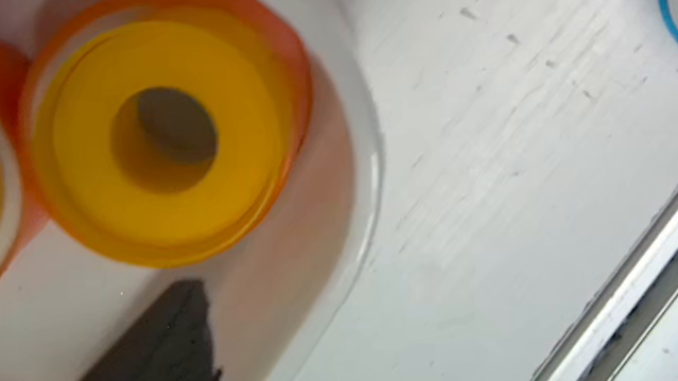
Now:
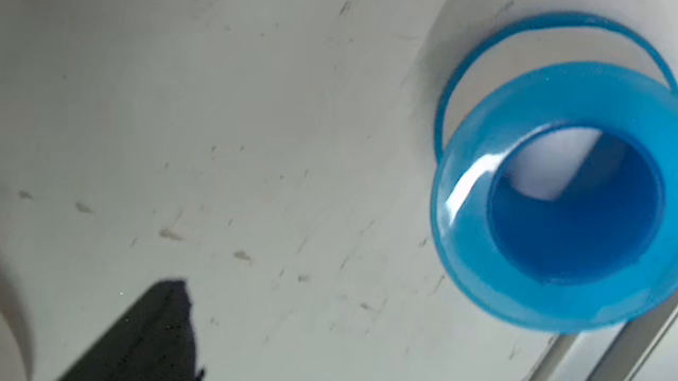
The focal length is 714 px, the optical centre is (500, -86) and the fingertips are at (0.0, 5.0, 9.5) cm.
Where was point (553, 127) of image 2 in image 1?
out of view
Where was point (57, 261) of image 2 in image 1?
[387, 21]
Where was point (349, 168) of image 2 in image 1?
out of view
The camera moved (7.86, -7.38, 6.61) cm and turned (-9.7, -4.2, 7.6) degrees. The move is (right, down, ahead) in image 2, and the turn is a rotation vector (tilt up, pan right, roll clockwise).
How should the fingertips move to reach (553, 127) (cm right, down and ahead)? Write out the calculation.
Same point in image 1: out of view, so can't triangulate
Estimated depth ~ 12.6 cm
Right of the camera ~ 0.9 cm
Down from the camera ~ 3.5 cm
Offset = (right, down, depth) - fingertips = (0.9, 3.5, 12.6) - (0.0, 5.0, 9.5) = (0.9, -1.5, 3.1) cm
If I closed now, would that point be between the fingertips? no
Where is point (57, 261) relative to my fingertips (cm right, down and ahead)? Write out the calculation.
Same point in image 1: (387, 21)
Lens distortion: small
Corrected for the turn = (387, 21) rotated by (9.7, 4.2, -7.6) degrees = (448, -91)
Shift in x = 448 - 57 = 391 px
Pixels from centre = 448 - 500 = -52 px
Depth = (focal length * move right - pixels from centre * move ahead) / shift = (714 * 7.86 - (-52) * 6.61) / 391 = (5612.04 - (-343.72)) / 391 = 5955.76 / 391 = 15.2 cm
Right of the camera ~ -9.4 cm
Down from the camera ~ 6.9 cm
Offset = (right, down, depth) - fingertips = (-9.4, 6.9, 15.2) - (0.0, 5.0, 9.5) = (-9.4, 1.9, 5.7) cm
If I closed now, would that point be between the fingertips? no
